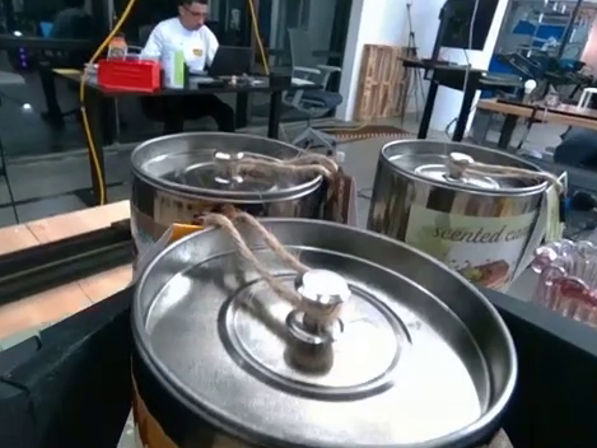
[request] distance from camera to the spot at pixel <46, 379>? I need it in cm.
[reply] approx. 5.9 centimetres
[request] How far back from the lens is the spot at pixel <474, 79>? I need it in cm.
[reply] approx. 296.7 centimetres
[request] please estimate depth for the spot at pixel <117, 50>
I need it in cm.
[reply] approx. 202.3 centimetres
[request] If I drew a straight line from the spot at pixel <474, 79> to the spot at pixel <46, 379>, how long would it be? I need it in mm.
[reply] approx. 3336 millimetres
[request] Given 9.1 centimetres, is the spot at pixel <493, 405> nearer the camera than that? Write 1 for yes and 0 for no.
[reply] 1
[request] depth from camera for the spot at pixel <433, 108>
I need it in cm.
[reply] approx. 367.4 centimetres
